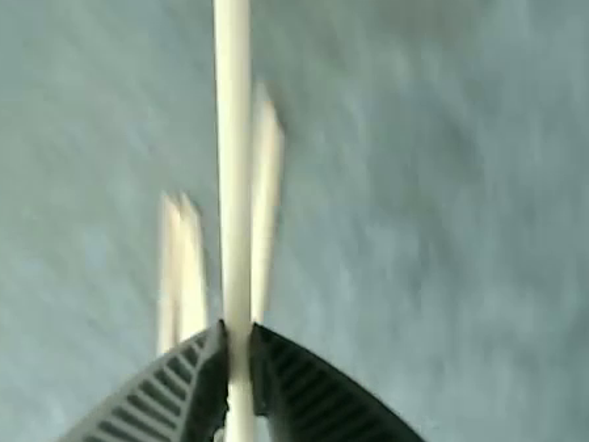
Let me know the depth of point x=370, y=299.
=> Roughly 0.280 metres.
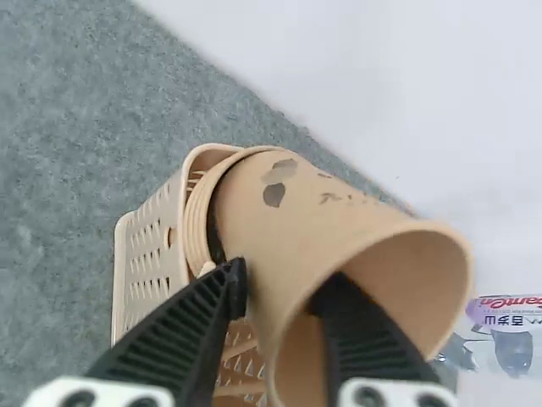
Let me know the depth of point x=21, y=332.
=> Roughly 0.253 metres.
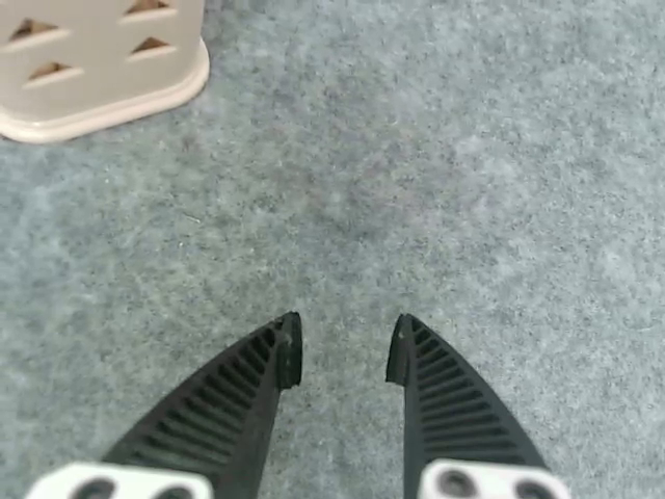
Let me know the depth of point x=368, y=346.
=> Roughly 0.161 metres.
